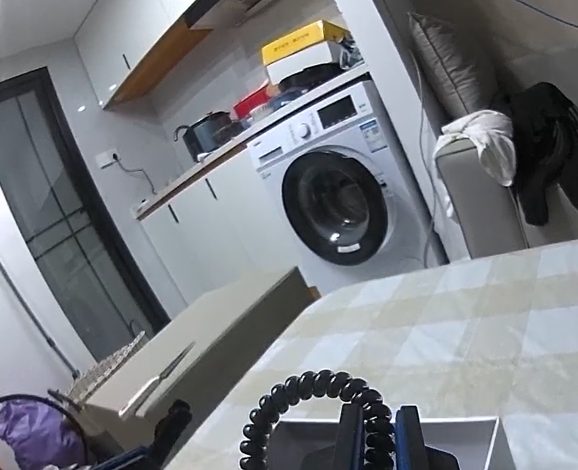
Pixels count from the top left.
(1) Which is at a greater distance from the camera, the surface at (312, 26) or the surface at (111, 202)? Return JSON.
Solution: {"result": "surface at (111, 202)"}
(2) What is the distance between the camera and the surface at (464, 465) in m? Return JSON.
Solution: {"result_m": 0.21}
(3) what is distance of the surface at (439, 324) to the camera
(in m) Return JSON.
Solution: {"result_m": 0.43}
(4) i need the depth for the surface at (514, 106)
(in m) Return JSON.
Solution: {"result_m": 1.14}
